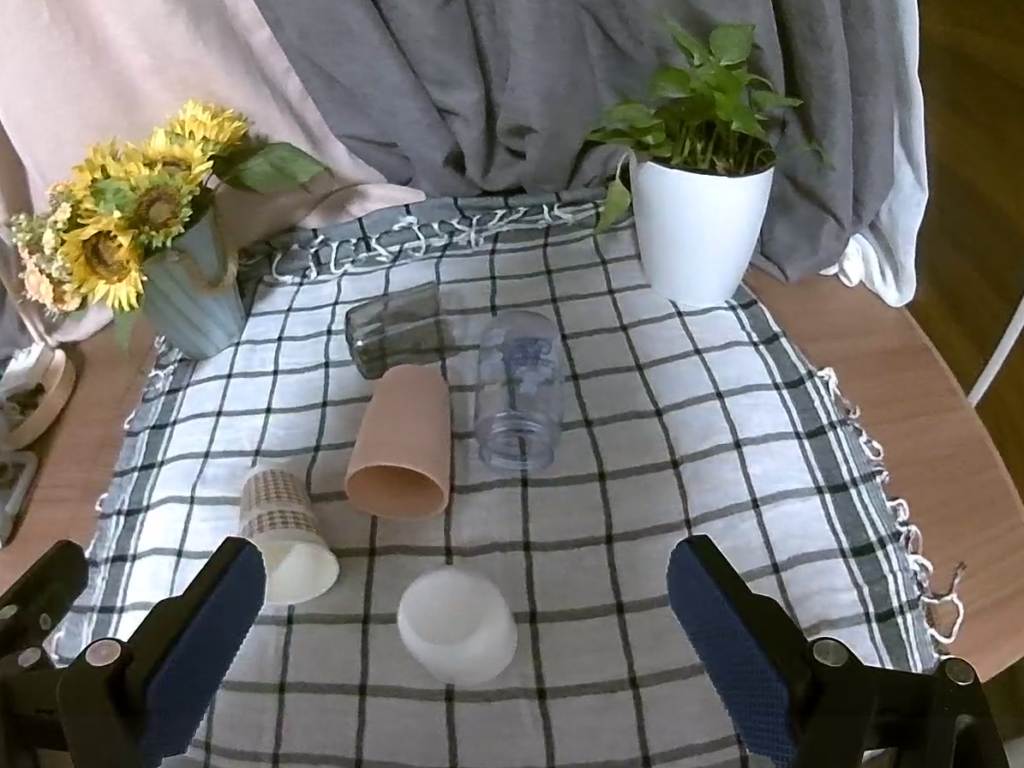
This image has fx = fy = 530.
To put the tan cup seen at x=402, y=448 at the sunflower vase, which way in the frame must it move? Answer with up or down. up
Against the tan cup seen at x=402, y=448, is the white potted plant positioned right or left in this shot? right
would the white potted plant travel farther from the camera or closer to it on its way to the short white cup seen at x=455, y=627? closer
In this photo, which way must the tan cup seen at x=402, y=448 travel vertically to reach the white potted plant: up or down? up
